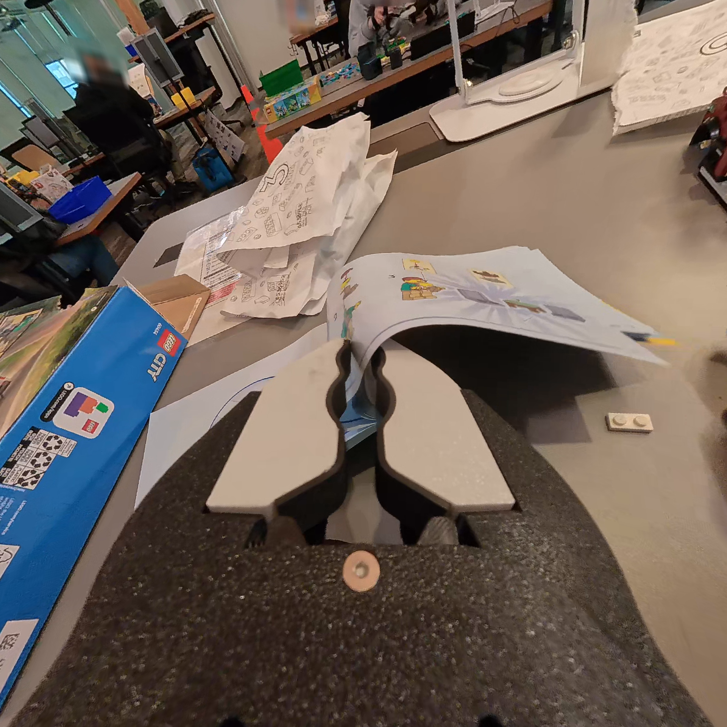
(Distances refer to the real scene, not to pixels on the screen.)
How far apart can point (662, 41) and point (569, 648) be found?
55.4cm

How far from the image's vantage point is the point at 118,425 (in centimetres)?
23.5

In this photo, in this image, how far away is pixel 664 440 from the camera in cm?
14.0

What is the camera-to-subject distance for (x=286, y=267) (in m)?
0.281

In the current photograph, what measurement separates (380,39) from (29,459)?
2283 millimetres

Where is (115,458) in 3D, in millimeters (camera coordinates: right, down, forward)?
(-187, 72, 229)

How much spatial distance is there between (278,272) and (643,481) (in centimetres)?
28.8

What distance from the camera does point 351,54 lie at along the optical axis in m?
1.735

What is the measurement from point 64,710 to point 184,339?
0.309 meters

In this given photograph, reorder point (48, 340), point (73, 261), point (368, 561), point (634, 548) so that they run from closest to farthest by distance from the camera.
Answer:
point (368, 561)
point (634, 548)
point (48, 340)
point (73, 261)

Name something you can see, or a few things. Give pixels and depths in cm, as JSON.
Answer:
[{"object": "blue carton", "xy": [78, 413], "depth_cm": 21.1}, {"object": "open instruction booklet", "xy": [492, 291], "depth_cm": 16.9}, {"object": "small white two-stud plate", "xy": [628, 422], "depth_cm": 14.6}]

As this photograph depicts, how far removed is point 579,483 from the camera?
14.1 cm

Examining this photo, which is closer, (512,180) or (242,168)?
(512,180)

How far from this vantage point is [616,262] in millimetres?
203

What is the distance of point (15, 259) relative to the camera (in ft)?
4.784

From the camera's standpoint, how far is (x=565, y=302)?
0.171m

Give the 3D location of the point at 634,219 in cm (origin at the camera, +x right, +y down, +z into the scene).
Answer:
(19.5, -10.3, 21.9)

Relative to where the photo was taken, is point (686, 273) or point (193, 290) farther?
point (193, 290)
